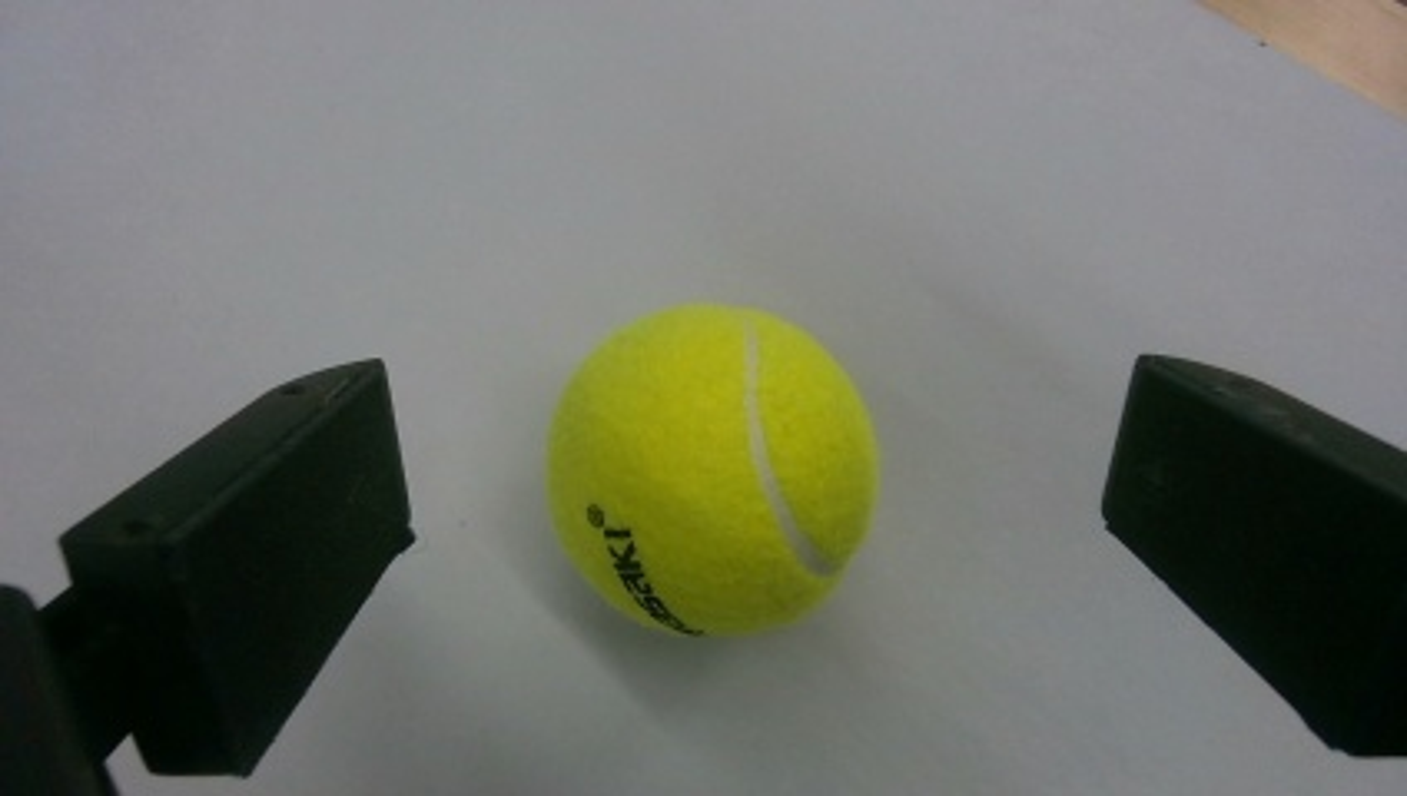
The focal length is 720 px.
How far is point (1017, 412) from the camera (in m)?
0.196
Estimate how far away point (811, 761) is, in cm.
16.0
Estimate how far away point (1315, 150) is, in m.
0.240
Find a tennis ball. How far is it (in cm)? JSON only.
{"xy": [715, 465], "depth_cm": 11.9}
